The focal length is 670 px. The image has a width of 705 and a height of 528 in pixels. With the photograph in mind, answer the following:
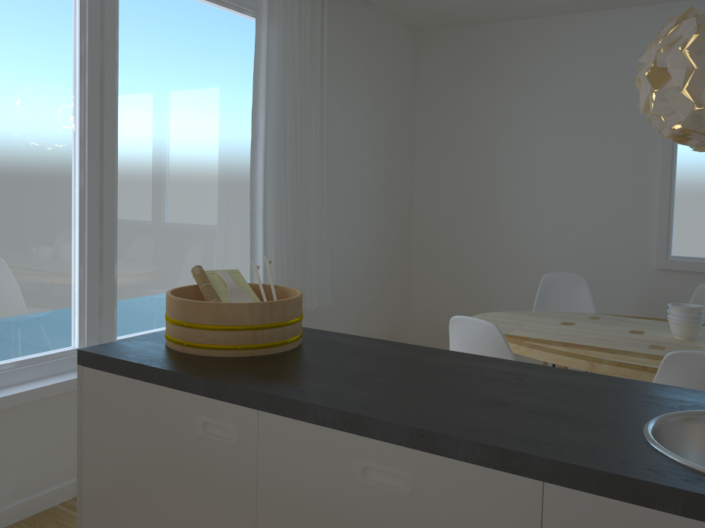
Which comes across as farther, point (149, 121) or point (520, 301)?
point (520, 301)

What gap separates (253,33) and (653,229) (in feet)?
9.81

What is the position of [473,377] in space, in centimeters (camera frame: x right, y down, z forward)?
(28, 26, 158)

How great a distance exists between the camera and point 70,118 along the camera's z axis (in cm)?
291

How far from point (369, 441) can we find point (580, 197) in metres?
4.05

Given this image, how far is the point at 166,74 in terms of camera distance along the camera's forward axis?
3346 mm

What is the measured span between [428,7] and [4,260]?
3.35m

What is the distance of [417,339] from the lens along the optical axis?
18.7 ft

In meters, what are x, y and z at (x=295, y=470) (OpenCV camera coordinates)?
(-0.12, 0.42, 1.39)

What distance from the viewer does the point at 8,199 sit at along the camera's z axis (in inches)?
106

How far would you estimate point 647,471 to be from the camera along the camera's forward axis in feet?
3.53

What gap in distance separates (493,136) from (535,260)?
1016 millimetres

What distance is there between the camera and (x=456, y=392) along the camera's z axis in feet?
4.80

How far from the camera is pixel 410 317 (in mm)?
5723

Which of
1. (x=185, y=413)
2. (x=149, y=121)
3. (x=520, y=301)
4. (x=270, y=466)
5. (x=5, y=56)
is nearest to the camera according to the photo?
(x=270, y=466)

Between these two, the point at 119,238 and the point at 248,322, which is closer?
the point at 248,322

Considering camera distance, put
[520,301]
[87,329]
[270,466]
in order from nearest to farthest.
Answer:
[270,466], [87,329], [520,301]

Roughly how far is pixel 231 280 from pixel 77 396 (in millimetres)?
524

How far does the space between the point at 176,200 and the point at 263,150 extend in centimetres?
60

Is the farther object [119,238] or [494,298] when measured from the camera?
[494,298]

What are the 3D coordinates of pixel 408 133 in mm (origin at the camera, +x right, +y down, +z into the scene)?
(452, -1067, 5448)

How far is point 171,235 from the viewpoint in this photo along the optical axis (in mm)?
3474

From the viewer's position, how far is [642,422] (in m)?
1.31
